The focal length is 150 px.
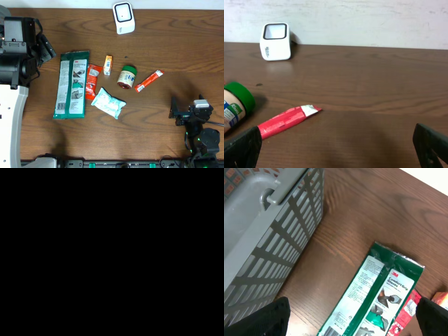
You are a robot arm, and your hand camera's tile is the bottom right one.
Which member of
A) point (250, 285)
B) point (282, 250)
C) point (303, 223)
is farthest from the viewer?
point (303, 223)

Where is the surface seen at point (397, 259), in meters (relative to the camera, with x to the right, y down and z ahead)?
(0.152, 0.019, 0.364)

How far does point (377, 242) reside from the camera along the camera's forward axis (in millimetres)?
402

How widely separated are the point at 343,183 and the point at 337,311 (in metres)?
0.36

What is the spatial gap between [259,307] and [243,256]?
0.18 metres

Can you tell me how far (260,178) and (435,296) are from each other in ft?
1.86

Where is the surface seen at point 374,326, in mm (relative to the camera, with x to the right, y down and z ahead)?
(86, 165, 326)

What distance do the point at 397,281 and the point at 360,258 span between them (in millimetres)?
114

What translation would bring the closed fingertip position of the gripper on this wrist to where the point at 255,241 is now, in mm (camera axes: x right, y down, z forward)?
(-93, -44, 73)

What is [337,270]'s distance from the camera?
402mm

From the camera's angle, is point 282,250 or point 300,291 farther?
point 300,291

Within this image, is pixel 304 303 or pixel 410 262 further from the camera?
pixel 304 303

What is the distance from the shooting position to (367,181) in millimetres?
458

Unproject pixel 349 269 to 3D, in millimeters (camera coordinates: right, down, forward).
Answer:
(37, 46, 401)

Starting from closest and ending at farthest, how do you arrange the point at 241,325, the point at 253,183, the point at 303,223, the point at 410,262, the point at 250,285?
the point at 241,325 < the point at 250,285 < the point at 303,223 < the point at 410,262 < the point at 253,183

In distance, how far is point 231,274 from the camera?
0.16 m

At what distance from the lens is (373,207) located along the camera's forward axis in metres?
0.44

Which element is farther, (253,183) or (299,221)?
(253,183)

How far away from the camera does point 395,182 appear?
17.97 inches

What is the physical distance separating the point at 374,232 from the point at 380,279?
13.9cm

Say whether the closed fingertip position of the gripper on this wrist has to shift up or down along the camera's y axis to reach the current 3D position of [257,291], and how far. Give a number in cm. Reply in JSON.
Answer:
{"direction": "down", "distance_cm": 3.1}

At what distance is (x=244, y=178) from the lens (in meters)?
0.42

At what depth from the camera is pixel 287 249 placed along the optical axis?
28.6 cm

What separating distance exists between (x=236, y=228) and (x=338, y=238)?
0.26 meters

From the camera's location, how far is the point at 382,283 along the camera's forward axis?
1.148ft

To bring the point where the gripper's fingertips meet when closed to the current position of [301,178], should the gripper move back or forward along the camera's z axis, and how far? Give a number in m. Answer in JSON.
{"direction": "forward", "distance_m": 0.091}

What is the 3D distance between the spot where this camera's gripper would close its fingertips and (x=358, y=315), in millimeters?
282
